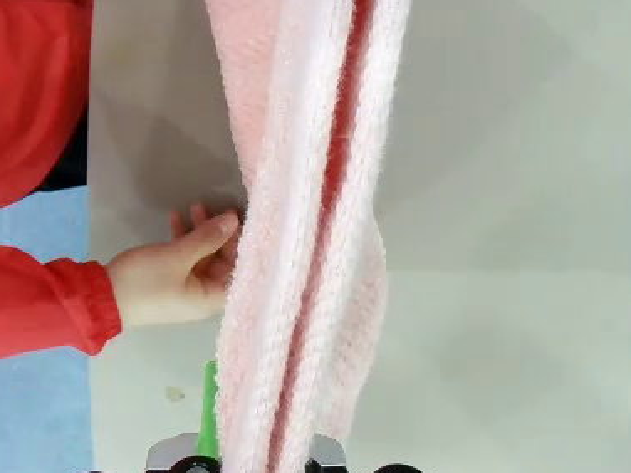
Looking through the camera, the surface at column 504, row 124 is about 0.47 m away.
Going straight from the surface at column 131, row 287 to the surface at column 598, row 103 covers 0.40 m.
In this image, the depth of the surface at column 153, row 47 is roughly 0.52 m.
The distance separating the surface at column 106, row 79 and the surface at column 210, row 103 is roughly 0.11 m.
From the lens, the surface at column 106, row 79 is about 0.53 m away.
Along the camera's viewing axis, the surface at column 598, row 103 is 0.45 m out.
The distance between the lens and the surface at column 210, row 103 is 0.52 m.
The distance between the lens and the surface at column 564, row 10 is 0.44 m.
